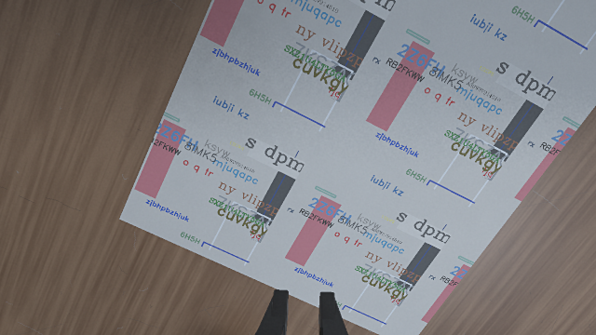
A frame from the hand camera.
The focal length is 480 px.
1. Depth reading at the point at (395, 102)?
A) 264 millimetres B) 534 millimetres C) 64 millimetres D) 130 millimetres
A
2. i need the depth for the point at (580, 22)
A) 246 millimetres B) 383 millimetres
A
3. Say the depth of the point at (1, 159).
A) 566 millimetres B) 141 millimetres C) 283 millimetres D) 71 millimetres
C
4. Between the point at (196, 91) and the point at (52, 332), which is further from where the shot was taken?
A) the point at (52, 332) B) the point at (196, 91)
A
5. 110 millimetres: is the point at (571, 11) farther than that from the camera?
A) Yes B) No
A
6. How far back from the lens is the point at (237, 180)?
A) 283 millimetres B) 134 millimetres
A
7. how far is the point at (196, 91) from the point at (580, 22) in real life
A) 206 millimetres B) 107 millimetres
A
